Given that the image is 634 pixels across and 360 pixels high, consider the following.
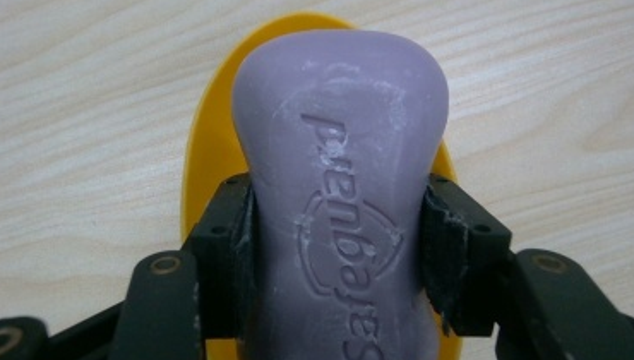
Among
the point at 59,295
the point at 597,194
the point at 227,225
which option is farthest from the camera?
the point at 597,194

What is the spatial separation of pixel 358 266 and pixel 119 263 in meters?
0.120

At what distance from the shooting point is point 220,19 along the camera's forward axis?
0.553 feet

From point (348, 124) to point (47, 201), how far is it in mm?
146

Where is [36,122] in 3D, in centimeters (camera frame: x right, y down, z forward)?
(-12.3, -2.5, 15.5)

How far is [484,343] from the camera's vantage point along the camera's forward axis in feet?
0.499

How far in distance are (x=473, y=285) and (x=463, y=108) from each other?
0.115m

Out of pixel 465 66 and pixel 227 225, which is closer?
pixel 227 225

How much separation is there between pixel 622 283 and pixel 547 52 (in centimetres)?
10.6

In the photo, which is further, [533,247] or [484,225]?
[533,247]

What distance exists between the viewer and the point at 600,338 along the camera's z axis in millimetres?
51

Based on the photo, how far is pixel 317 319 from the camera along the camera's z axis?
72 mm

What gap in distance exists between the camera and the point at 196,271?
0.065 meters

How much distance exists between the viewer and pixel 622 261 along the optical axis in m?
0.162

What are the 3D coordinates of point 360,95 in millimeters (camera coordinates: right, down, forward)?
(8, -16, 69)

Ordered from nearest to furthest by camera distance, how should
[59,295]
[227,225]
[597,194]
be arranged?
[227,225], [59,295], [597,194]

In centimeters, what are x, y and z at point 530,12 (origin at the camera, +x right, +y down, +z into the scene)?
(10.1, -8.0, 17.8)

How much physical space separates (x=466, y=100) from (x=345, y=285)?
127 millimetres

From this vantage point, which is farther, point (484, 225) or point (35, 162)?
point (35, 162)

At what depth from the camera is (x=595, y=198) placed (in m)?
0.166

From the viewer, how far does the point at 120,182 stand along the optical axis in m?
0.155

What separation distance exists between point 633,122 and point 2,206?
0.915ft

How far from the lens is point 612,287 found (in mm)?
160
